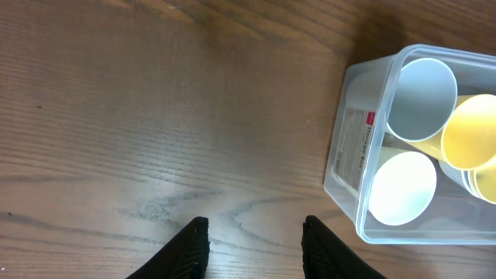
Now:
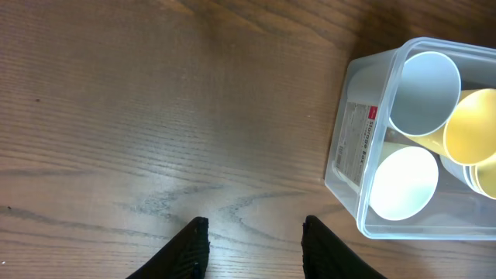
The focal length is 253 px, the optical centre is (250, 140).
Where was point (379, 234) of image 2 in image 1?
[378, 239]
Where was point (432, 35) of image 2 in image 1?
[428, 42]
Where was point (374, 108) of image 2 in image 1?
[372, 113]
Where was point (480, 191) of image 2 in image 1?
[479, 195]
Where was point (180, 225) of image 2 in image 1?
[180, 228]
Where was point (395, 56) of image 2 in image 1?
[392, 63]
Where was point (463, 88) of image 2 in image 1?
[460, 94]
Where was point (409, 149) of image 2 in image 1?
[407, 154]
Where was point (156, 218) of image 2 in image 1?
[156, 223]
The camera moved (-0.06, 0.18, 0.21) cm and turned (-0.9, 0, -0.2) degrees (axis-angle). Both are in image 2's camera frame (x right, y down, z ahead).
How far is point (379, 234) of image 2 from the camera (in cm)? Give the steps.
Match in image 1: (378, 239)
Lens distortion: small
With the camera's turn undone = (378, 239) rotated by (0.9, 0, 0.2) degrees = (377, 235)
Parallax in x = 377 - 379 = -2 px, too small to triangulate
Depth: about 23.8 cm
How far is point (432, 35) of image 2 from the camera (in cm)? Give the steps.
Match in image 1: (428, 42)
Lens distortion: small
With the camera's turn undone = (428, 42) rotated by (0.9, 0, 0.2) degrees = (429, 38)
Parallax in x = 429 - 432 = -3 px, too small to triangulate
Depth: about 30.9 cm
